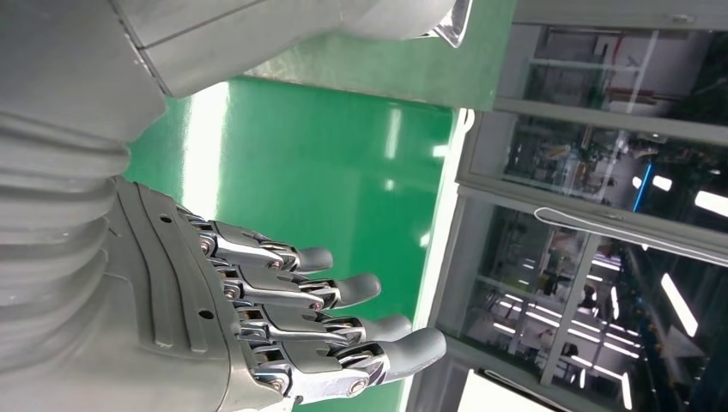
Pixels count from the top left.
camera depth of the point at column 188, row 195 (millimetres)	249
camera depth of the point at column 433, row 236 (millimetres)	796
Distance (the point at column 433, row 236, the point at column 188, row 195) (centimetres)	61
